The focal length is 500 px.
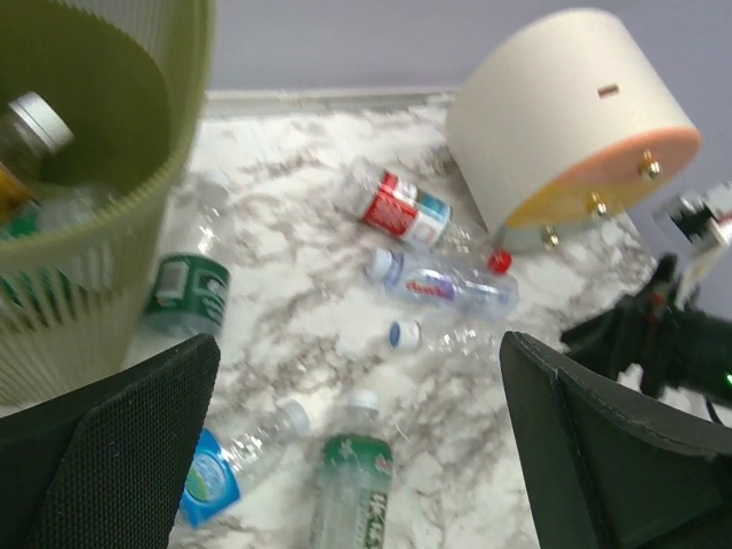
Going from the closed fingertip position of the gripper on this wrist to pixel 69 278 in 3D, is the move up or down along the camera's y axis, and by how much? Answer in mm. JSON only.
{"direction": "up", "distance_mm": 19}

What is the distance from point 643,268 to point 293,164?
1.911ft

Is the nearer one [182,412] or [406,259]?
[182,412]

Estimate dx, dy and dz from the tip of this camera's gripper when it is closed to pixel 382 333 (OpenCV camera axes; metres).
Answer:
(0.021, 0.044, 0.393)

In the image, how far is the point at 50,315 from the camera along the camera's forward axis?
214mm

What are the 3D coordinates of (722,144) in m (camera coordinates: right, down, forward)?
(0.541, -0.197, 0.730)

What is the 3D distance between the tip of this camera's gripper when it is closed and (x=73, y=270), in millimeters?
114

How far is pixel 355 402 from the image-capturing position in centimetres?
45.0

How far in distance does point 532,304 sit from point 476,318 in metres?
0.100

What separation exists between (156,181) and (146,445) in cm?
10.2

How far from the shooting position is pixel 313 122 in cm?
63.4

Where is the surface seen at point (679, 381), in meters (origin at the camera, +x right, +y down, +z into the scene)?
(0.215, 0.073, 0.329)

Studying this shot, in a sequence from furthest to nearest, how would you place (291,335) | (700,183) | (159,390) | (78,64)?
(700,183) > (291,335) > (78,64) > (159,390)

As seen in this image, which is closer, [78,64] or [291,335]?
[78,64]

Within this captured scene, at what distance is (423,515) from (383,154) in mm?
435

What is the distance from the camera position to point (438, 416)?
525 mm

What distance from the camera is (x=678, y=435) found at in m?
0.070

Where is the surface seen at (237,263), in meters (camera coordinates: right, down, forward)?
(-0.130, -0.011, 0.509)

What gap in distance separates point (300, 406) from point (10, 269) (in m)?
0.301

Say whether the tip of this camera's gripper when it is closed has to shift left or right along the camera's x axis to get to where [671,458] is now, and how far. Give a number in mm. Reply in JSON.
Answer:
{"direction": "right", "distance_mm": 42}

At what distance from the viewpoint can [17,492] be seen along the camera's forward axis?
69mm

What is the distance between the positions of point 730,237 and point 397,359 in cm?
32.5

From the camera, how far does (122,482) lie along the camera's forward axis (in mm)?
97

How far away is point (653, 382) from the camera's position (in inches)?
13.07

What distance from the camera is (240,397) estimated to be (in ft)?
1.488

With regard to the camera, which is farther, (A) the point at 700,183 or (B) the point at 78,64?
(A) the point at 700,183

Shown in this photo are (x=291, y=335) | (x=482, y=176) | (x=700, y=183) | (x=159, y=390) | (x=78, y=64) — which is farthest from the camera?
(x=700, y=183)
